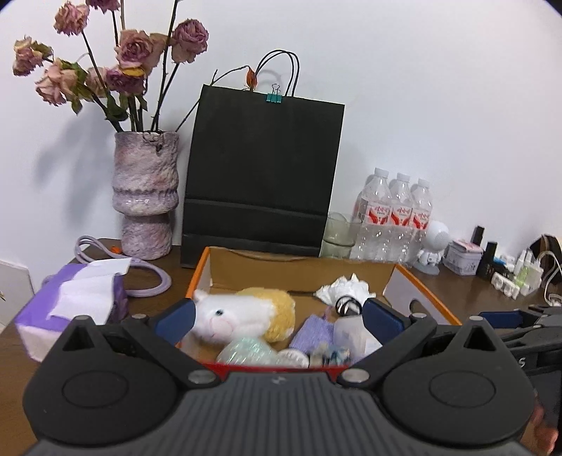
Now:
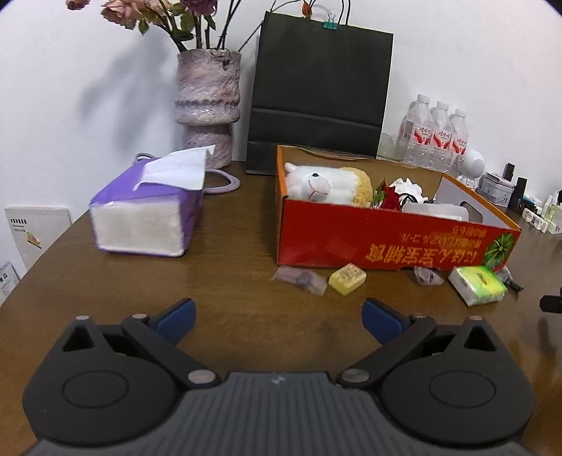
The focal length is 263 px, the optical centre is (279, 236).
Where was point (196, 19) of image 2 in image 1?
[129, 98]
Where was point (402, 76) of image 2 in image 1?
[358, 147]
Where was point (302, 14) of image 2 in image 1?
[245, 85]
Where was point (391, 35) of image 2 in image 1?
[341, 106]
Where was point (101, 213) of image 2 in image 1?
[26, 332]
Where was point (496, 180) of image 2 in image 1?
[463, 249]
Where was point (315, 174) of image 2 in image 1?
[219, 312]
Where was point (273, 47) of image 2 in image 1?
[208, 128]
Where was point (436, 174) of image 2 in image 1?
[387, 266]
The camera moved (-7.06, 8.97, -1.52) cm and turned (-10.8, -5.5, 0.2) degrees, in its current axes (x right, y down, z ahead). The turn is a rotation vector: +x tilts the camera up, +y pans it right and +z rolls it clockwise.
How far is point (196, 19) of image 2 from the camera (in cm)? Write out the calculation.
Match in image 1: (129, 98)
Lens distortion: too large to triangulate
Depth ≈ 31.7 cm
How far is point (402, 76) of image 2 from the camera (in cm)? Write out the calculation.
Match in image 1: (358, 147)
Lens distortion: too large to triangulate
Depth ≈ 49.6 cm
